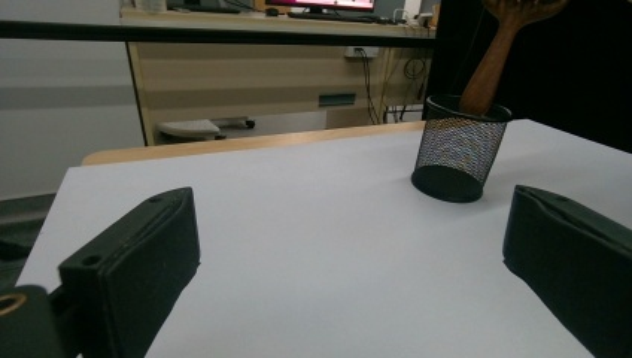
The depth at point [23, 152] is 116.1 cm.
The direct distance between point [306, 139] and point [528, 194] works out to 47.3 cm.
Between point [145, 343] and point [81, 140], the distance is 145.3 cm.
In camera coordinates, point [145, 343] has a depth of 6.7 cm.
